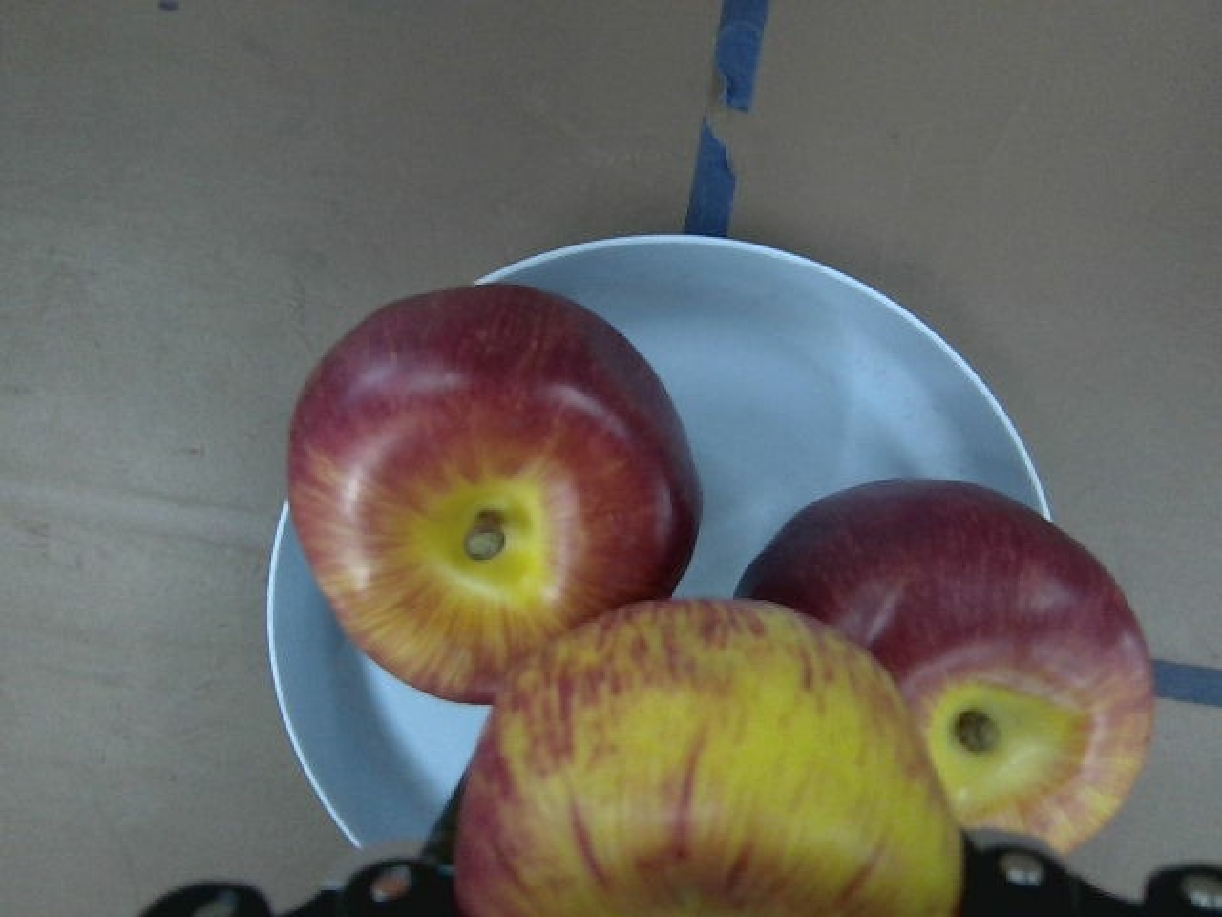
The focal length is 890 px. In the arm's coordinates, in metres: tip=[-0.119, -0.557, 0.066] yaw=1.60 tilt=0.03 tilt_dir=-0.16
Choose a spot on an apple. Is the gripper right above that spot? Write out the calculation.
Apple: at (493, 488)
Going straight down, the gripper lands at: (663, 649)
Error right in the picture ≈ -0.030 m
Error up in the picture ≈ 0.056 m
Picture right, in the arm's axes = (cos(yaw), sin(yaw)) = (cos(1.60), sin(1.60)) = (-0.029, 1.000)
Picture up, in the arm's axes = (-sin(yaw), cos(yaw)) = (-1.000, -0.029)
Move = error right · picture right + error up · picture up = -0.030 · (-0.029, 1.000) + 0.056 · (-1.000, -0.029) = (-0.055, -0.032) m
Goal = tip + move = (-0.119, -0.557) + (-0.055, -0.032) = (-0.174, -0.589) m
Distance to move = √((-0.055)² + (-0.032)²) = 0.064 m
Lined up (within 0.02 m)? 0.064 ≥ 0.02, so no
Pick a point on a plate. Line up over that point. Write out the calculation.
Plate: at (812, 390)
Going straight down, the gripper lands at: (663, 649)
Error right in the picture ≈ 0.035 m
Error up in the picture ≈ 0.066 m
Picture right, in the arm's axes = (cos(yaw), sin(yaw)) = (cos(1.60), sin(1.60)) = (-0.029, 1.000)
Picture up, in the arm's axes = (-sin(yaw), cos(yaw)) = (-1.000, -0.029)
Move = error right · picture right + error up · picture up = 0.035 · (-0.029, 1.000) + 0.066 · (-1.000, -0.029) = (-0.067, 0.033) m
Goal = tip + move = (-0.119, -0.557) + (-0.067, 0.033) = (-0.186, -0.524) m
Distance to move = √((-0.067)² + 0.033²) = 0.075 m
Lined up to begin with (within 0.02 m)? 0.075 ≥ 0.02, so no
